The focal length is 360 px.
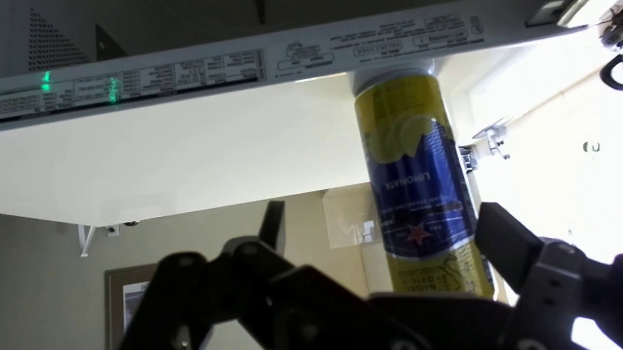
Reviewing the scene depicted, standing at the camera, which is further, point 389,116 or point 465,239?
point 389,116

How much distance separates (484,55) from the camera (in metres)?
0.221

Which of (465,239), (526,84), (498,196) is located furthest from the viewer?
(498,196)

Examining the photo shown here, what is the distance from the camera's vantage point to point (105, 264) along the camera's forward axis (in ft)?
7.164

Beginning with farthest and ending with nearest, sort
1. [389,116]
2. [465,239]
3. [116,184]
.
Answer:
[116,184] → [389,116] → [465,239]

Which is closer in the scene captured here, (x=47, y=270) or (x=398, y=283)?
(x=398, y=283)

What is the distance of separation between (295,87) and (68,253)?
2.521m

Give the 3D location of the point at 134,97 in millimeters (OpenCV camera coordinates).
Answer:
(-109, -47, 217)

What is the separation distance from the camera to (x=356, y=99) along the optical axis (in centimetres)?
24.2

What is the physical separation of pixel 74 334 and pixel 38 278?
402 mm

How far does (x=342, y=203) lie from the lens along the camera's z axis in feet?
8.312

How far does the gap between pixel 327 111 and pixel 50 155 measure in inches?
7.99

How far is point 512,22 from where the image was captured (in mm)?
218

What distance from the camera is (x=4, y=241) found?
7.142 ft

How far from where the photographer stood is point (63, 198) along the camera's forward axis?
1.199 feet

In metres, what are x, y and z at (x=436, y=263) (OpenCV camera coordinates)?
(0.065, 0.047, 0.190)

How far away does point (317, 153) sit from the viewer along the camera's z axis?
0.361 metres

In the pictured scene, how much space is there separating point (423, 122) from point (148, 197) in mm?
333

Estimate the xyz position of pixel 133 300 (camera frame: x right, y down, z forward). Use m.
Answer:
(-1.072, 0.740, 2.126)

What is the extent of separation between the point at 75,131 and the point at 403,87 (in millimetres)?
209

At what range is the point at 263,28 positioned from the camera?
56.6 centimetres

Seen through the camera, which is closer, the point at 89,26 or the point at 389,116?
the point at 389,116

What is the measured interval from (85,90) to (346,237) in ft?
7.553
